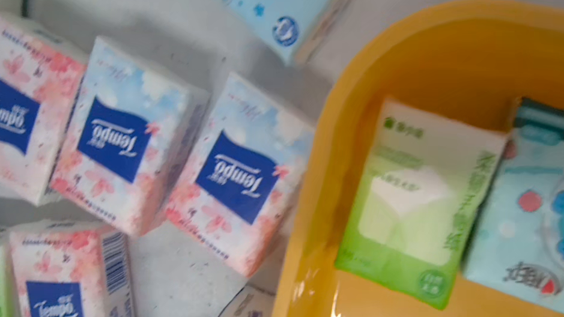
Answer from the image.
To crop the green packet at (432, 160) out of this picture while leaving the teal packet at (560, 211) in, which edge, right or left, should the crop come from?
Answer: left
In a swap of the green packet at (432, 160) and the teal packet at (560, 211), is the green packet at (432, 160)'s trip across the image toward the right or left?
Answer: right
